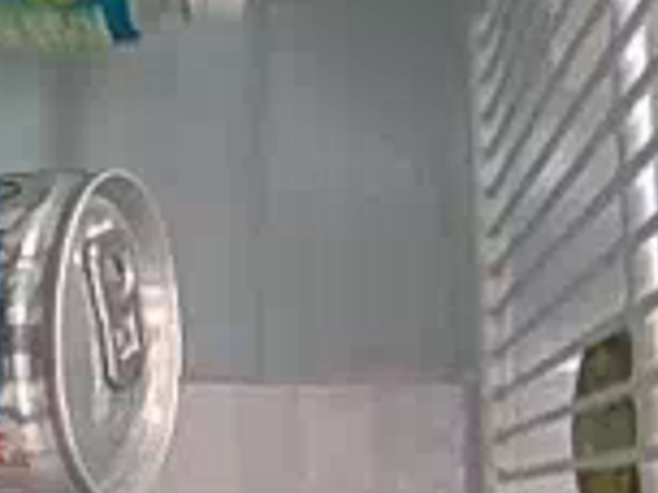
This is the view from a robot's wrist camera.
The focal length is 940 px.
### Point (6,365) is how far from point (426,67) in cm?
Approximately 34.7 centimetres

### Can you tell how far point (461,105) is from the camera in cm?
Approximately 44.0 centimetres

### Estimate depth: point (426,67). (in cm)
Approximately 44.4 centimetres

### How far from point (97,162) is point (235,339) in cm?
Approximately 10.7 centimetres

